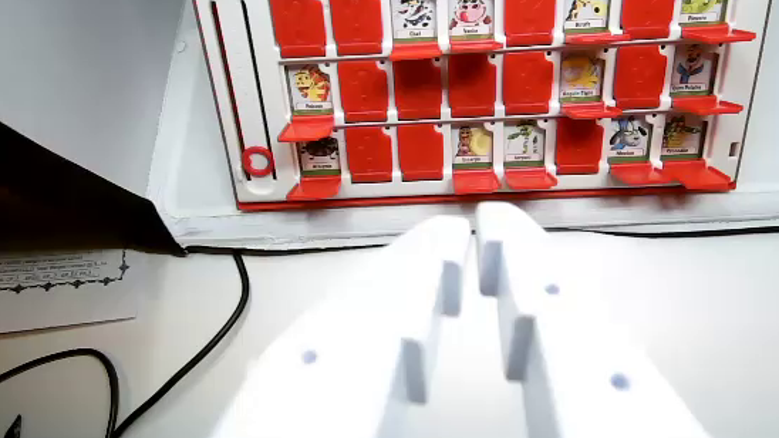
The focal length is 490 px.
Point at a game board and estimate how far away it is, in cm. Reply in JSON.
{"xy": [475, 94], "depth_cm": 28.3}
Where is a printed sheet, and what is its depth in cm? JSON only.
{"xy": [41, 278], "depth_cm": 30.4}
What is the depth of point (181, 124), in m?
0.348
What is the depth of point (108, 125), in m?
0.284
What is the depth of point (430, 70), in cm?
28.0
